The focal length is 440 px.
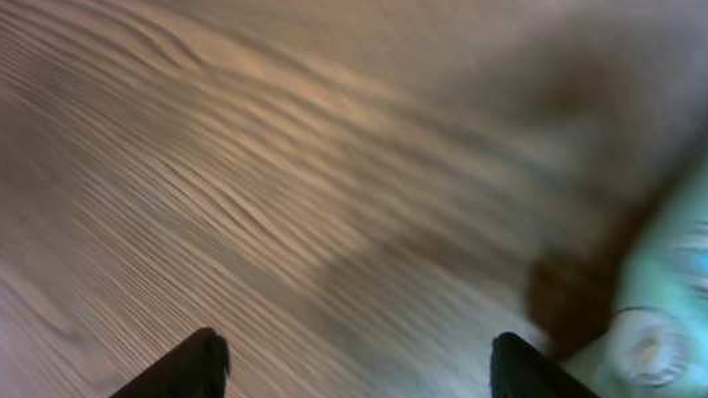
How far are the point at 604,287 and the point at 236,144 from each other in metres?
0.120

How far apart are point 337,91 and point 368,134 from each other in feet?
0.055

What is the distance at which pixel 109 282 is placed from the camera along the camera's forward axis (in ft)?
0.667

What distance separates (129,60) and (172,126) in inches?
1.47

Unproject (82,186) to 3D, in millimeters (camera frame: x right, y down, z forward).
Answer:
(-127, -6, 207)

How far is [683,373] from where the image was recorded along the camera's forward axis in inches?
3.33

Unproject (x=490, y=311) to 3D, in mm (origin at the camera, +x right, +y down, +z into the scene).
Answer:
(36, 29, 113)

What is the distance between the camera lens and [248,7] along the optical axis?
145 mm

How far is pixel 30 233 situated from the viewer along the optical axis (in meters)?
0.238

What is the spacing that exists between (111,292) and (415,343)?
151 millimetres

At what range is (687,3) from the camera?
0.279ft

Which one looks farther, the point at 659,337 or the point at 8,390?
the point at 8,390

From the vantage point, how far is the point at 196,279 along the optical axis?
17.2 centimetres

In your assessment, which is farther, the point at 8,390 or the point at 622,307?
the point at 8,390

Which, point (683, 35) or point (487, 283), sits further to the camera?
point (487, 283)

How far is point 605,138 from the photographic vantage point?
9.5cm

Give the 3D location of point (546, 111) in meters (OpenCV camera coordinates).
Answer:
(0.045, -0.021, 0.101)

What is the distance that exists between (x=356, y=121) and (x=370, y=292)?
5.1cm

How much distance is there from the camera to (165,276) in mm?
182

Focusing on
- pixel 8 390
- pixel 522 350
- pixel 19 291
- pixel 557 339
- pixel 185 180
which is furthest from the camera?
pixel 8 390

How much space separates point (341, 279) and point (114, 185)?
0.396ft

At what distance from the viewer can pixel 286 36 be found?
138 millimetres

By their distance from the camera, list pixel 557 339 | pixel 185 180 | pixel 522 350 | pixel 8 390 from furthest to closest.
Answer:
pixel 8 390 > pixel 185 180 > pixel 557 339 > pixel 522 350
